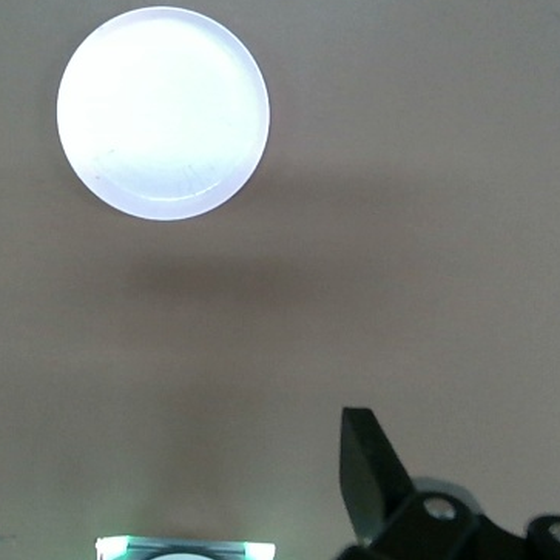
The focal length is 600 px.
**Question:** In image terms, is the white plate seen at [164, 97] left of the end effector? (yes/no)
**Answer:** Yes.

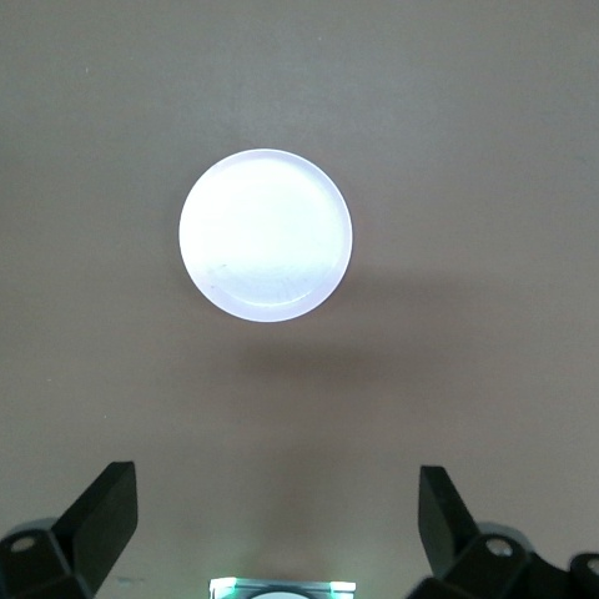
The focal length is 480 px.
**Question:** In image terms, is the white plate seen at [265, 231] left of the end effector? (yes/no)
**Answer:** Yes.

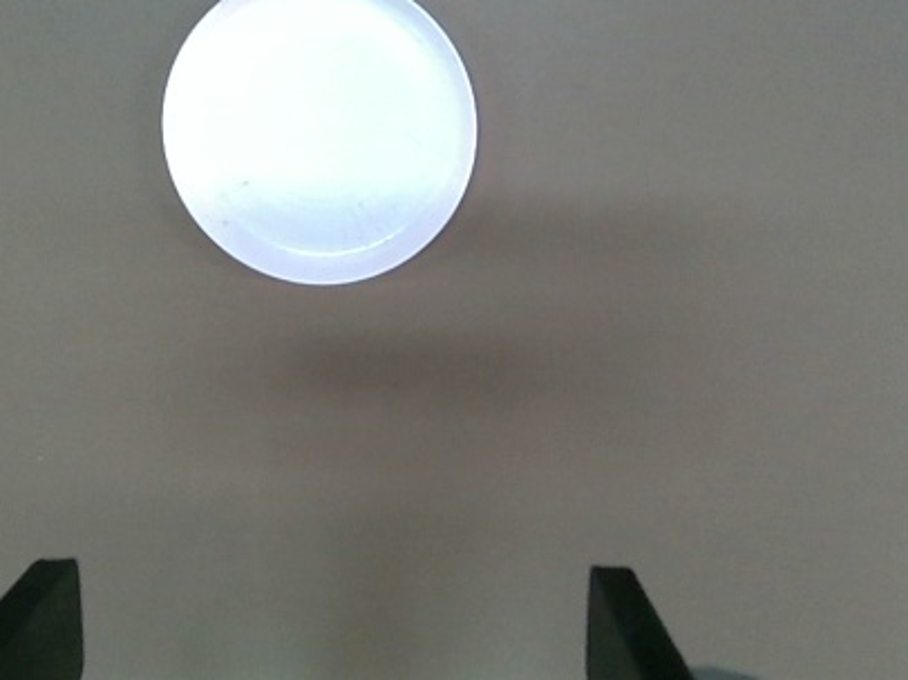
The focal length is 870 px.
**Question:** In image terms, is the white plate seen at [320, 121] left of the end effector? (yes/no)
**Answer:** Yes.

